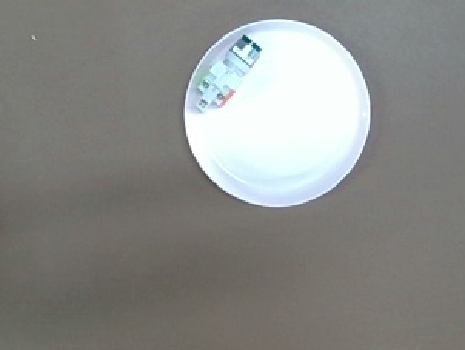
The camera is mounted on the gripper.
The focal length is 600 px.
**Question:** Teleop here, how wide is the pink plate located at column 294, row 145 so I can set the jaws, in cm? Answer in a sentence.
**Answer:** The real-world width of the pink plate located at column 294, row 145 is close to 18.5 centimetres.

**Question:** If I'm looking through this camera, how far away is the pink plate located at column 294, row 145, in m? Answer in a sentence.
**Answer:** The pink plate located at column 294, row 145 appears at a camera distance of 0.607 metres.

